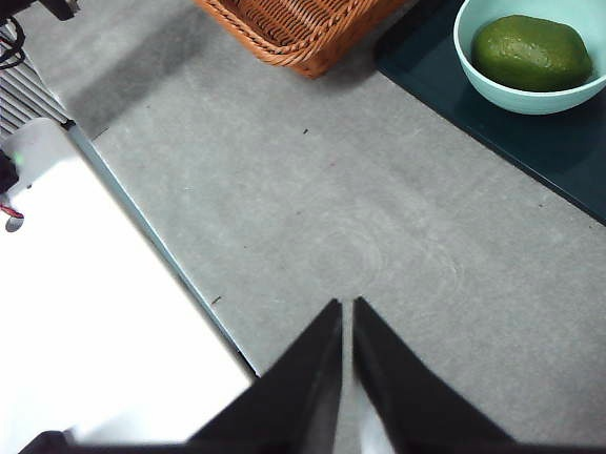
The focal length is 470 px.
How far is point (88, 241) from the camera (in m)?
0.416
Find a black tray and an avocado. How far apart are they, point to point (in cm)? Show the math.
Black tray: at (602, 153), depth: about 33.9 cm
Avocado: at (527, 54), depth: about 33.1 cm
Offset in the image plane: about 8.9 cm
Depth offset = 33.9 - 33.1 = 0.8 cm
Distance = sqrt(offset in the image plane^2 + depth offset^2) = sqrt(8.9^2 + 0.8^2) = 8.9 cm
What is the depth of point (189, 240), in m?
0.394
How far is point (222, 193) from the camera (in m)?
0.405
